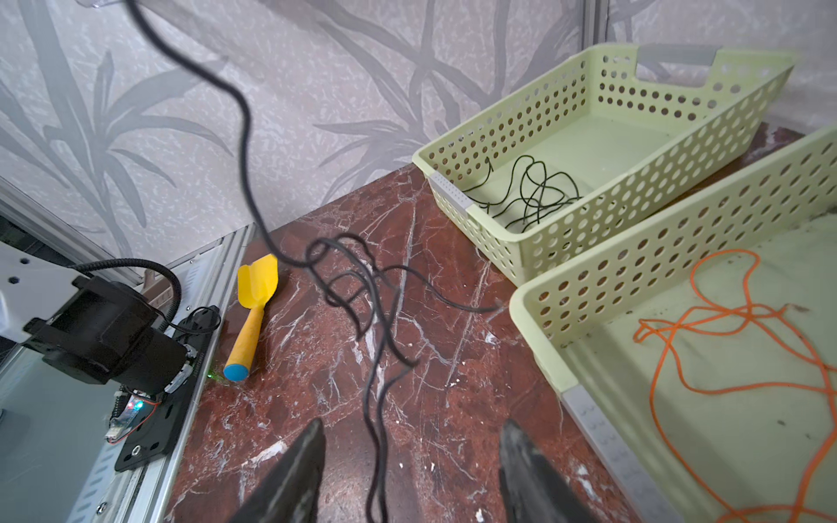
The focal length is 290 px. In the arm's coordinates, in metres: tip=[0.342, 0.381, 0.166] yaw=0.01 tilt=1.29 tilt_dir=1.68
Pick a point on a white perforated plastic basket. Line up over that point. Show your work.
White perforated plastic basket: pixel (751, 436)
Going straight down, the gripper lands at: (482, 515)
Error right in the picture: about 0.163 m
Error up in the picture: about 0.025 m
Picture right, in the arm's axes = (cos(yaw), sin(yaw)) = (cos(0.01), sin(0.01)) = (1.000, 0.010)
Picture up, in the arm's axes = (-sin(yaw), cos(yaw)) = (-0.010, 1.000)
Move = error right * picture right + error up * picture up = 0.163 * (1.000, 0.010) + 0.025 * (-0.010, 1.000) = (0.163, 0.027) m
Target = tip + move = (0.342, 0.381) + (0.163, 0.027) = (0.505, 0.408) m
Distance to move = sqrt(0.163^2 + 0.027^2) = 0.165 m
Lined up before the move (within 0.02 m)? 0.165 >= 0.02, so no
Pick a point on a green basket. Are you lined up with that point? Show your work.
Green basket: pixel (637, 137)
Going straight down, the gripper lands at: (482, 515)
Error right in the picture: about 0.260 m
Error up in the picture: about 0.334 m
Picture right, in the arm's axes = (cos(yaw), sin(yaw)) = (cos(0.01), sin(0.01)) = (1.000, 0.010)
Picture up, in the arm's axes = (-sin(yaw), cos(yaw)) = (-0.010, 1.000)
Move = error right * picture right + error up * picture up = 0.260 * (1.000, 0.010) + 0.334 * (-0.010, 1.000) = (0.257, 0.337) m
Target = tip + move = (0.342, 0.381) + (0.257, 0.337) = (0.599, 0.718) m
Distance to move = sqrt(0.257^2 + 0.337^2) = 0.424 m
Lined up (within 0.02 m)? 0.424 >= 0.02, so no
